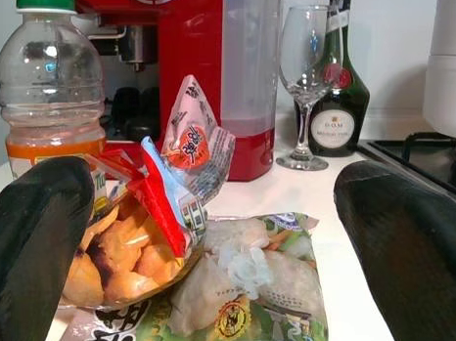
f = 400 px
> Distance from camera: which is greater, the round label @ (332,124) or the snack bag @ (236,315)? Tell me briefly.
The round label is the more distant one.
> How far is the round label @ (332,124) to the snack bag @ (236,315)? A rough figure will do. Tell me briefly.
Close to 430 mm.
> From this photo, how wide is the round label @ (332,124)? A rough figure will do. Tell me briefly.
The round label @ (332,124): about 58 mm.
